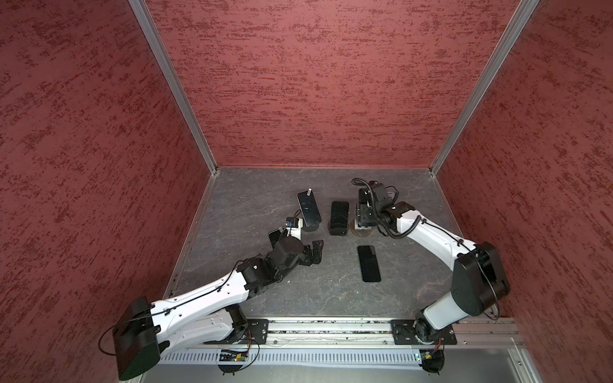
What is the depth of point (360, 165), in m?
1.26
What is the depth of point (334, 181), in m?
1.19
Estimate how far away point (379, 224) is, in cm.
66.4
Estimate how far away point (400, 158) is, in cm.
121.5
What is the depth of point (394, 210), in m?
0.64
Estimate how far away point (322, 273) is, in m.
0.88
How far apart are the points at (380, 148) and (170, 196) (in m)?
0.96
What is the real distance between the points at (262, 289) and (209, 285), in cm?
11.8
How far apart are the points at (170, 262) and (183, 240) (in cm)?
12.0
